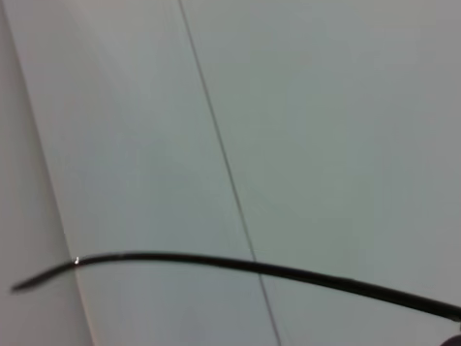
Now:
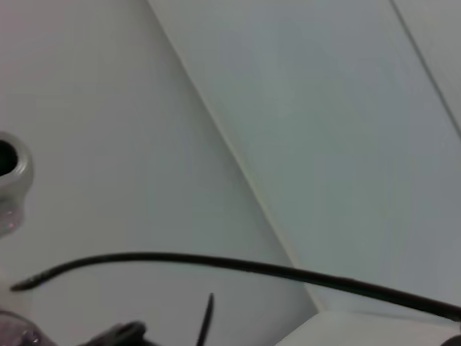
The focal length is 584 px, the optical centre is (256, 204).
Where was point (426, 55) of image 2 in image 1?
[270, 300]
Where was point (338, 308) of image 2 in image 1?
out of view
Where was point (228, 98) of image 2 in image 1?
[97, 279]
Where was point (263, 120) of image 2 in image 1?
[126, 309]
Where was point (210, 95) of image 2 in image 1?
[82, 272]
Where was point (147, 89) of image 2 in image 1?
[21, 254]
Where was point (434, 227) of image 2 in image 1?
out of view
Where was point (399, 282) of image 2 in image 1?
out of view
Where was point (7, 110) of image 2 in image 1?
out of view
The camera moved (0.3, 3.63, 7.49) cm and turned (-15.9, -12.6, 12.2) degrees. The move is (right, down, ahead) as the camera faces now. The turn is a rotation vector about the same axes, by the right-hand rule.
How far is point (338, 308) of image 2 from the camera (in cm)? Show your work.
In image 1: out of view, so can't triangulate
Depth ~ 80.8 cm
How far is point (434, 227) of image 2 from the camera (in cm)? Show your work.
In image 1: out of view, so can't triangulate
Depth ~ 55.1 cm
